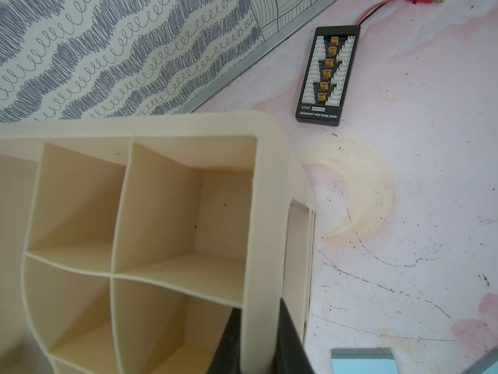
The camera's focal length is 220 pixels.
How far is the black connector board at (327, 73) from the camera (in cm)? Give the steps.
Actual size ≈ 14.8 cm
Edge pixels: (316, 123), (338, 25)
Apparent size = √((338 - 316)² + (123 - 25)²) = 100 px
Distance = focal length · actual size / apparent size = 220 · 14.8 / 100 = 32.6 cm
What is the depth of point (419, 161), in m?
0.291
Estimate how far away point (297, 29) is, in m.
0.395
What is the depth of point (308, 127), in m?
0.350
